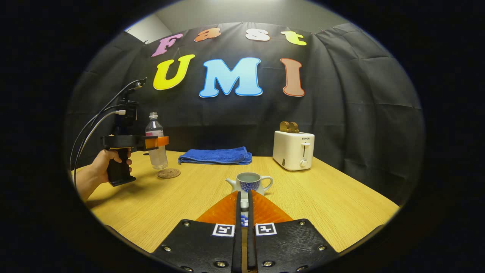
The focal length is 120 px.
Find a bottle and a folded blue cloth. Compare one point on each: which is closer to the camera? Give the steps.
Bottle: at (158, 157), depth: about 31.0 cm
Folded blue cloth: at (214, 155), depth: about 57.1 cm
Compare the depths: 31.0 < 57.1
Closer to the camera: bottle
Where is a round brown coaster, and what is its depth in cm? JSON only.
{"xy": [169, 173], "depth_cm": 38.5}
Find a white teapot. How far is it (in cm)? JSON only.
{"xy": [250, 182], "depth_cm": 24.5}
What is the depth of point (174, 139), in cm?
67.4
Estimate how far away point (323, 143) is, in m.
0.638
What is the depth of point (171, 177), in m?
0.356
